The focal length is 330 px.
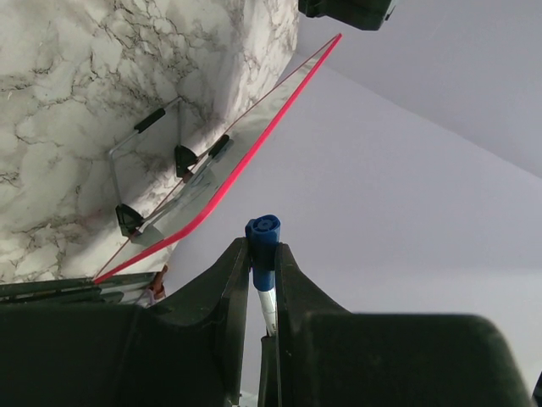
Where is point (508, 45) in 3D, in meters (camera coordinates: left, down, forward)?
(-0.422, -0.290, 0.588)

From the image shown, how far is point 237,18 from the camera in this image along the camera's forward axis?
0.520 meters

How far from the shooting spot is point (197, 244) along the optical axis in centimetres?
88.1

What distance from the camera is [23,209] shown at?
0.322 meters

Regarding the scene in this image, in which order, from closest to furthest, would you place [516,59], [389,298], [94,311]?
[94,311]
[516,59]
[389,298]

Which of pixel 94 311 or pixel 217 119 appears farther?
pixel 217 119

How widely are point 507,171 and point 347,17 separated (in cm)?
68.6

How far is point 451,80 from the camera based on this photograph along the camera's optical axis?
0.732 m

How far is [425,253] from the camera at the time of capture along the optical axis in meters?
0.859

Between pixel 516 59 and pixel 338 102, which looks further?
pixel 338 102

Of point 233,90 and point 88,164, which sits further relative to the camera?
point 233,90

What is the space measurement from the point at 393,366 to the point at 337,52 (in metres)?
0.939

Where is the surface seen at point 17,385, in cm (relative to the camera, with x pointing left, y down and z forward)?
(2.5, 1.7, 3.2)

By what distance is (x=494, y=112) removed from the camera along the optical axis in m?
0.750

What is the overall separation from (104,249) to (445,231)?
79.6 centimetres

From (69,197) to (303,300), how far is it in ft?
1.239

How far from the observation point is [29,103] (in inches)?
10.61

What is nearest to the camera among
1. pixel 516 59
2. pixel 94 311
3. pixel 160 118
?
pixel 94 311

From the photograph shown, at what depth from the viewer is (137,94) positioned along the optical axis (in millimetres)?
392

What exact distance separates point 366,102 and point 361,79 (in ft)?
0.209

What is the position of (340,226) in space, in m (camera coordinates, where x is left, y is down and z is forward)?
(-0.176, 0.051, 0.878)

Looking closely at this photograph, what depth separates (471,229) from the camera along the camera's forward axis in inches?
33.97

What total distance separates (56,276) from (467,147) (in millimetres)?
969
